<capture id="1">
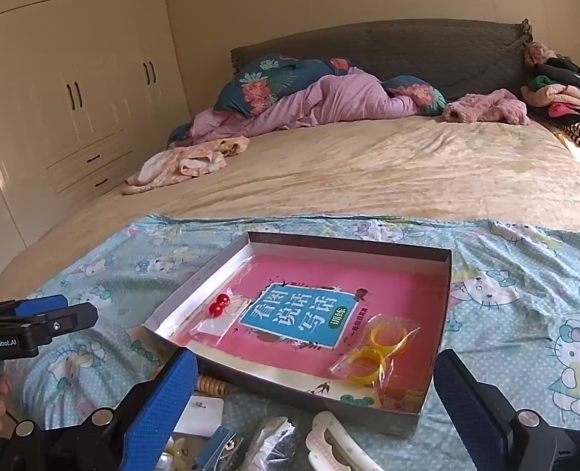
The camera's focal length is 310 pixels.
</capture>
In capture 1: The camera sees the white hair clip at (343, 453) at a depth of 18.0 centimeters.
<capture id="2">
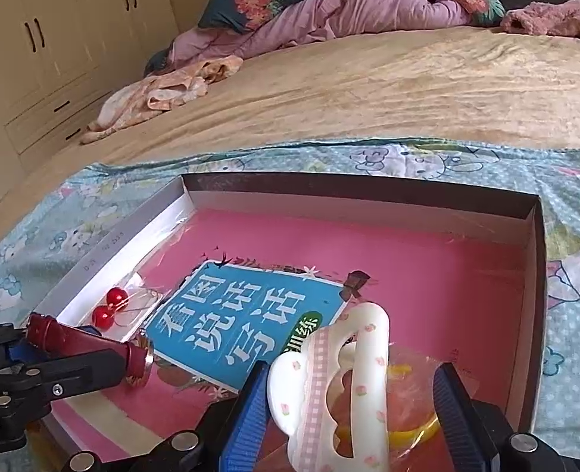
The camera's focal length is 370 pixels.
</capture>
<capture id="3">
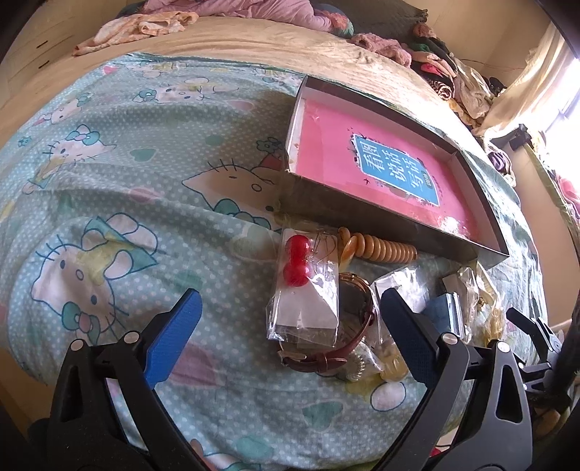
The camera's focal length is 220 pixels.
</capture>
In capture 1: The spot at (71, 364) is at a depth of 33.3 centimeters.
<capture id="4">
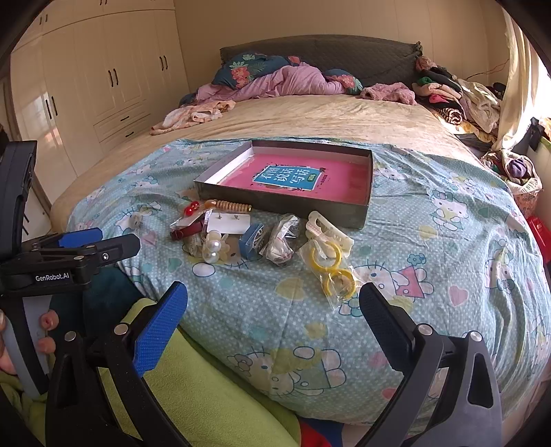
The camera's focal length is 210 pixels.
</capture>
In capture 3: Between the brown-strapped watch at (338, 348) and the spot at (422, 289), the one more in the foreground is the brown-strapped watch at (338, 348).
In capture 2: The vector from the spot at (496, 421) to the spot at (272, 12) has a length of 146.1 centimeters.
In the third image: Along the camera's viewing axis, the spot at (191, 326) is 9.2 centimeters out.
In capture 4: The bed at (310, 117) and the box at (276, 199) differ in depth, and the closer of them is the box.
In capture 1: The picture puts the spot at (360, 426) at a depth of 20.9 centimeters.
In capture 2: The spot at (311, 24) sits 125.0 centimeters from the camera.
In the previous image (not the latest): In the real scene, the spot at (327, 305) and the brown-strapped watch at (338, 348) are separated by 2.7 centimeters, point to point.
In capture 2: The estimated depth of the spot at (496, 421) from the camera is 6.9 centimeters.
